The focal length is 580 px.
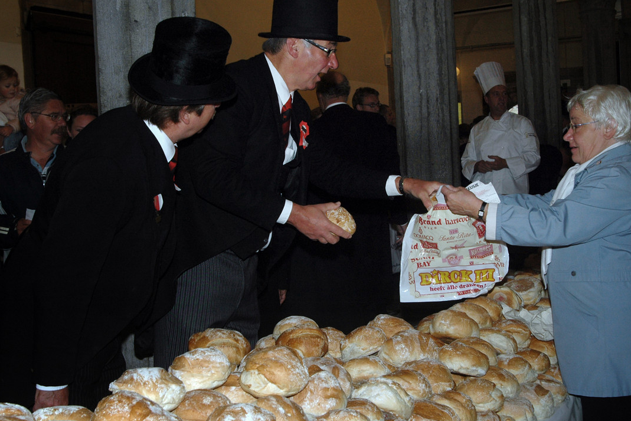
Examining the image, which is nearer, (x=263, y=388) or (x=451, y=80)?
(x=263, y=388)

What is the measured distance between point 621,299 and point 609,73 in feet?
35.6

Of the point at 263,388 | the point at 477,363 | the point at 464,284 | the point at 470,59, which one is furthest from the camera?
the point at 470,59

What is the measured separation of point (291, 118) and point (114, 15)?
1.11m

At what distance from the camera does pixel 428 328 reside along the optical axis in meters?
2.60

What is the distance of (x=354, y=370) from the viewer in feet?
6.73

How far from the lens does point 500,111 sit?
5836mm

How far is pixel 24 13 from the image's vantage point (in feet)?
28.9

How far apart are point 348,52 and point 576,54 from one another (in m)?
8.21

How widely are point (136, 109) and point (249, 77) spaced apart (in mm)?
619

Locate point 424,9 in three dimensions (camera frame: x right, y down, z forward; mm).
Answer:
(818, -1504, 4333)

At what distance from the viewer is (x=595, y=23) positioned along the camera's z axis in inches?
470

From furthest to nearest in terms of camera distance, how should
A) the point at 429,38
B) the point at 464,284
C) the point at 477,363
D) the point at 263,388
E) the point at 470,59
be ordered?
the point at 470,59 > the point at 429,38 > the point at 464,284 > the point at 477,363 > the point at 263,388

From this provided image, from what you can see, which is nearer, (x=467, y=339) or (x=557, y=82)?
(x=467, y=339)

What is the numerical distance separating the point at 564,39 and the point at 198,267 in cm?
1850

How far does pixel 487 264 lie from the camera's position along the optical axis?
282 cm

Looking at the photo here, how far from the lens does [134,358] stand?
3230mm

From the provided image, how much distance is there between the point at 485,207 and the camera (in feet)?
8.12

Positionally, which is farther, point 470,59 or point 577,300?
point 470,59

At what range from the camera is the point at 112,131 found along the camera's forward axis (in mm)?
2041

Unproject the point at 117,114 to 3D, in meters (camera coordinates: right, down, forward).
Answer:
(-0.72, -0.35, 2.14)

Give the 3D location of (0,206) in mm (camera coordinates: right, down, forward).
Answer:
(-2062, -27, 3871)

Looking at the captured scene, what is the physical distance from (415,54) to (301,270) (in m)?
1.85
